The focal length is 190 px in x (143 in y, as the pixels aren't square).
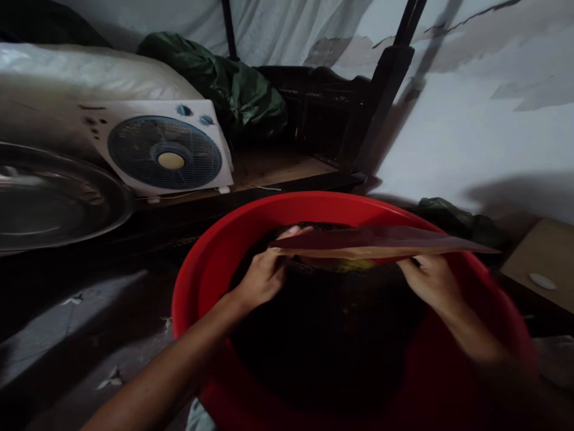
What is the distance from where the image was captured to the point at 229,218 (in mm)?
478

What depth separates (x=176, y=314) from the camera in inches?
12.11

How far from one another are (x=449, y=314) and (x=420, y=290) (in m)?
0.045

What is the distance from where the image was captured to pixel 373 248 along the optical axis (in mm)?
180

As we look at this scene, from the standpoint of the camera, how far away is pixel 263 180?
831mm

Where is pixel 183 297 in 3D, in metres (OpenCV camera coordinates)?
(-0.181, 0.189, 0.335)

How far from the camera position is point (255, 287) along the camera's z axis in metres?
0.247

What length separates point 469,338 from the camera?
0.229 metres

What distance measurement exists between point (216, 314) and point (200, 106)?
63.5cm

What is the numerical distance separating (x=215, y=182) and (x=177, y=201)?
0.532 feet

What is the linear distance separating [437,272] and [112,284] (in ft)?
4.579

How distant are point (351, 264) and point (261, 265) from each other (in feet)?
0.408

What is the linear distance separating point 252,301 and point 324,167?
2.983 ft

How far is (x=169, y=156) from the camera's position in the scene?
549 millimetres

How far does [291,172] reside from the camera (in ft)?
3.062

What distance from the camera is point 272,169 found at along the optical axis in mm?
958

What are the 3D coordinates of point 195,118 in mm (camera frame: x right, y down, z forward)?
(-252, -355, 519)

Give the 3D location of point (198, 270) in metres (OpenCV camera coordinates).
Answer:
(-0.178, 0.148, 0.385)
